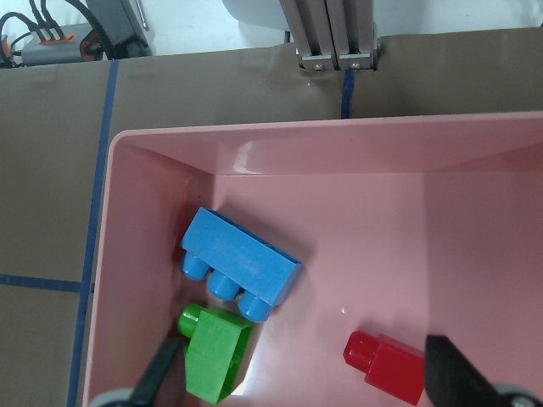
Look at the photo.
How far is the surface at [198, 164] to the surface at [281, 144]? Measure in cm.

9.3 cm

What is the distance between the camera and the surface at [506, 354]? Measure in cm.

28.3 cm

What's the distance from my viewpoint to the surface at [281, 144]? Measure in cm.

27.5 cm

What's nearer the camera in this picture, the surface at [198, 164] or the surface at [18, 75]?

The surface at [198, 164]

